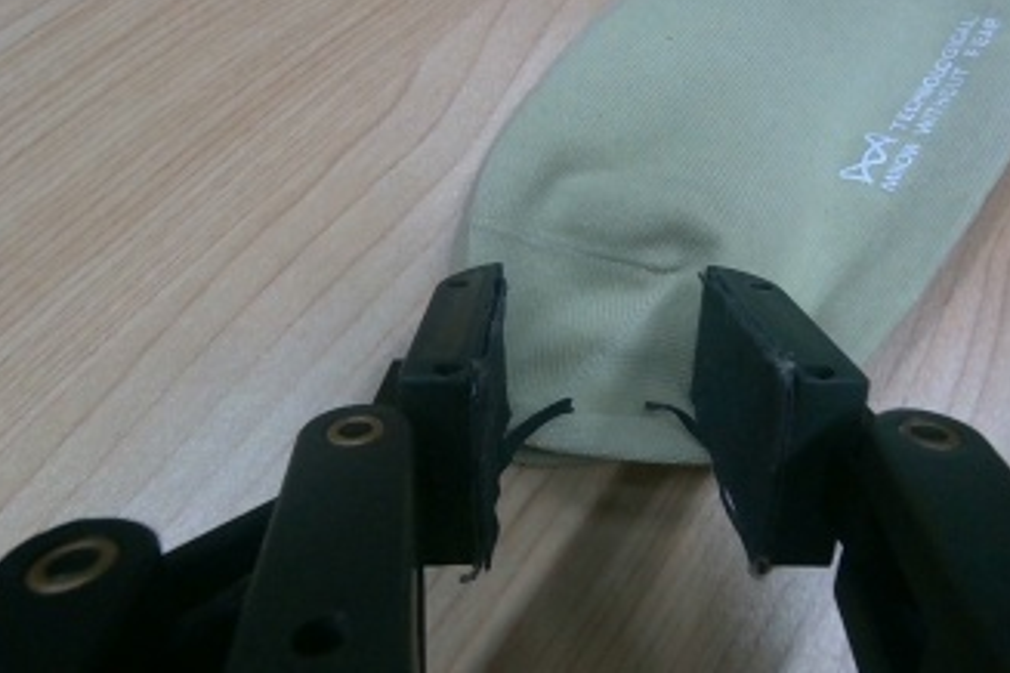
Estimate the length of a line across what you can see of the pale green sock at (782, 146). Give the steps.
True span ≈ 7.5 cm
Endpoints: (599, 20), (943, 256)
Span in pixels = √((943 − 599)² + (256 − 20)²) = 417 px
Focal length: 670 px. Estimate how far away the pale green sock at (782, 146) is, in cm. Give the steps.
Distance = focal length × true span ÷ span in pixels = 670 × 7.5 ÷ 417 = 12.1 cm
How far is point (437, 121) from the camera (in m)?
0.135
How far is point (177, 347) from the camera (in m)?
0.118
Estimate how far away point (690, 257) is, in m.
0.103
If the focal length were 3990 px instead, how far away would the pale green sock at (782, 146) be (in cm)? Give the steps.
Distance = focal length × true span ÷ span in pixels = 3990 × 7.5 ÷ 417 = 71.8 cm
